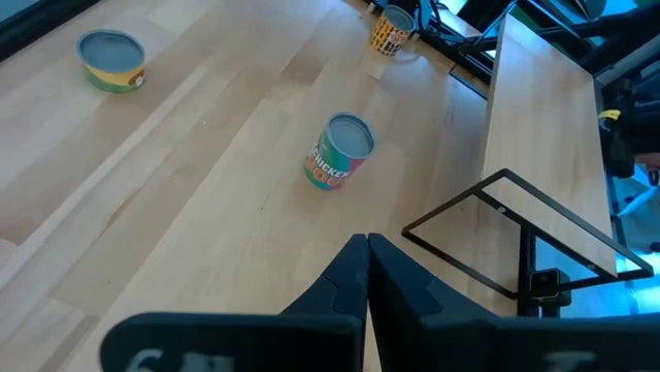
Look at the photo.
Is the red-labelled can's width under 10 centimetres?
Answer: Yes.
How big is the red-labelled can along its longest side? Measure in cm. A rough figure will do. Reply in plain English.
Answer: The estimated length of the red-labelled can is 10 centimetres.
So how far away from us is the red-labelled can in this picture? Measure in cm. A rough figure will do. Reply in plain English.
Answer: The scene depth at the red-labelled can is 38 centimetres.
